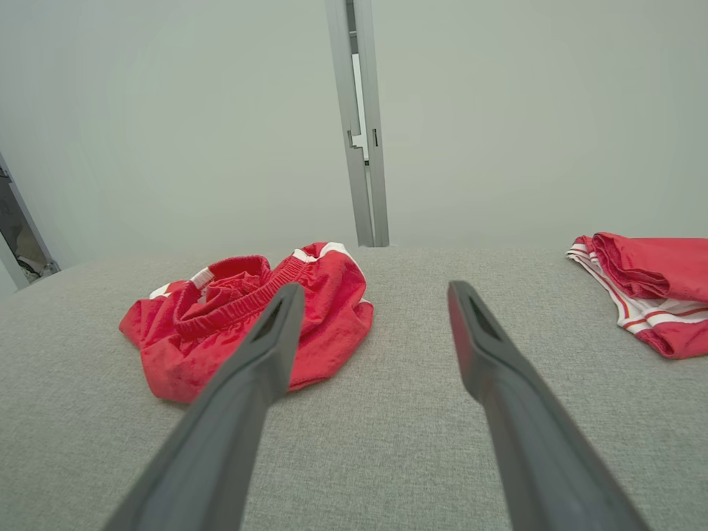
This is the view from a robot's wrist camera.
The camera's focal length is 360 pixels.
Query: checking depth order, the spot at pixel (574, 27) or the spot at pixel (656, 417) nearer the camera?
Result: The spot at pixel (656, 417)
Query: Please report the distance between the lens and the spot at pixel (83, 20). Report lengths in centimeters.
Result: 77.4cm
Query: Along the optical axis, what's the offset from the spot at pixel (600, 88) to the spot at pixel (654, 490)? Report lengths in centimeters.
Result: -43.8cm
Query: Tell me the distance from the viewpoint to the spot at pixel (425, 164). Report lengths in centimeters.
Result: 76.0cm
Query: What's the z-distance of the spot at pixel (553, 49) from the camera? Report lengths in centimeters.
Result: 62.1cm
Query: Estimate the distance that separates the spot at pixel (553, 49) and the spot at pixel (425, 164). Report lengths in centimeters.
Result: 29.7cm
